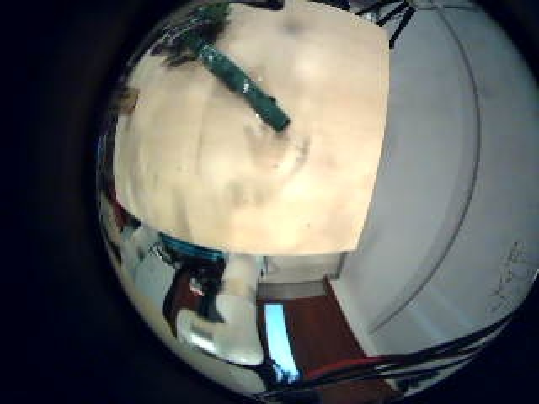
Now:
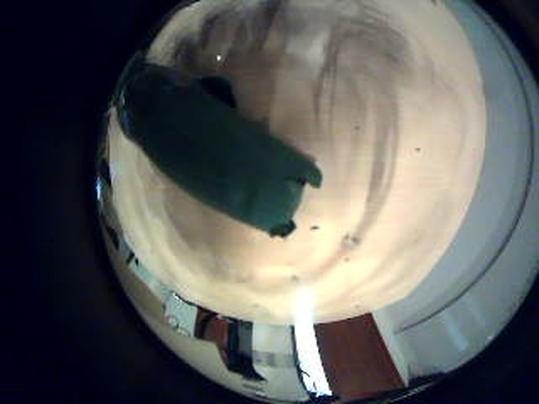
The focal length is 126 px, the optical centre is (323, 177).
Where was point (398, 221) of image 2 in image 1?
[314, 146]
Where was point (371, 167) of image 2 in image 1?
[303, 125]
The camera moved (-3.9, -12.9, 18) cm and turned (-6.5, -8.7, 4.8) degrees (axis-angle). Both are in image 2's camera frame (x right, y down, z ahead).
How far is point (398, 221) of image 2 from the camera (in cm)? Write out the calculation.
Match in image 1: (314, 146)
Lens distortion: too large to triangulate
Depth ≈ 7.9 cm
